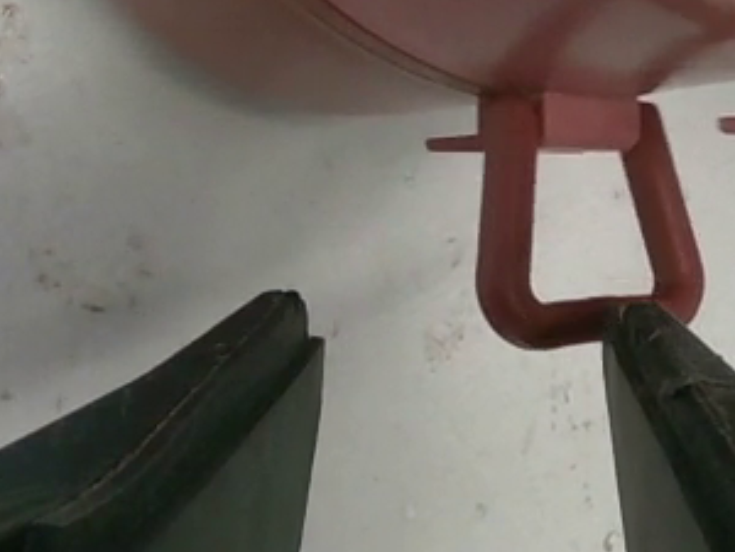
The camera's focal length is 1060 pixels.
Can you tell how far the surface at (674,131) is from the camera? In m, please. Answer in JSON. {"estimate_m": 0.301}
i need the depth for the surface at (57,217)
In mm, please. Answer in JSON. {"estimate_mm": 230}
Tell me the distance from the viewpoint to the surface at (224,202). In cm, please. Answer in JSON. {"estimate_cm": 24.5}
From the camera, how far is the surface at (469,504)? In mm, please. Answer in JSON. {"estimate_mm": 280}
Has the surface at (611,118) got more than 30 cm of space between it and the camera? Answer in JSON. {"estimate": false}
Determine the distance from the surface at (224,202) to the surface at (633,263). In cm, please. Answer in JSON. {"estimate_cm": 12.1}
